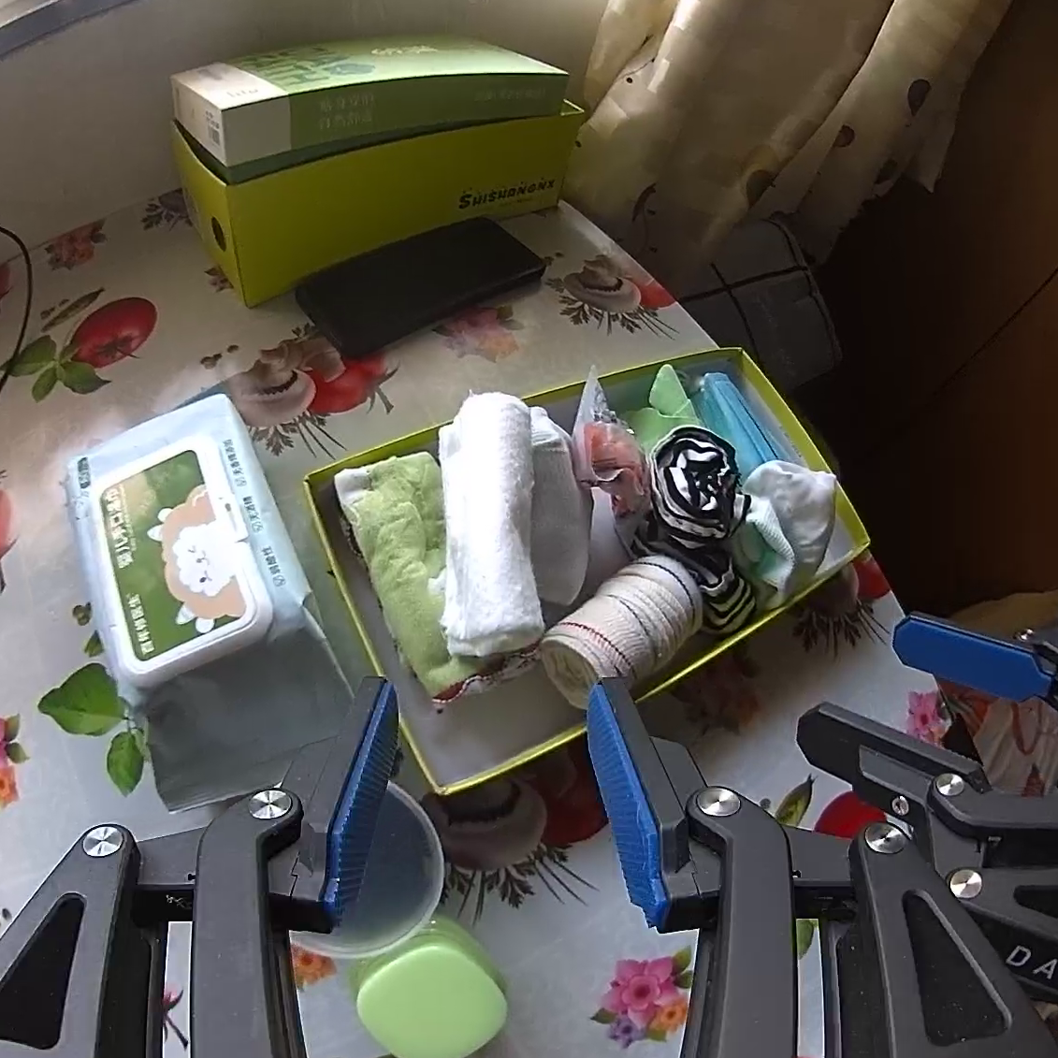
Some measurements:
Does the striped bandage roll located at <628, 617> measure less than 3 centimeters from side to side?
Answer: no
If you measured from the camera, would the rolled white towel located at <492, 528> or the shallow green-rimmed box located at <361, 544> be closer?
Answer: the rolled white towel
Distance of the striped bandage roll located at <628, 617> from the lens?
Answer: approx. 23.4 centimeters
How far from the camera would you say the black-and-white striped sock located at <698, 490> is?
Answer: approx. 25.4 centimeters
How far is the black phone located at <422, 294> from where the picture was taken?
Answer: approx. 34.7 centimeters
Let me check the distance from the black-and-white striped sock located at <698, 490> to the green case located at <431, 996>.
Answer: approx. 23.8 centimeters
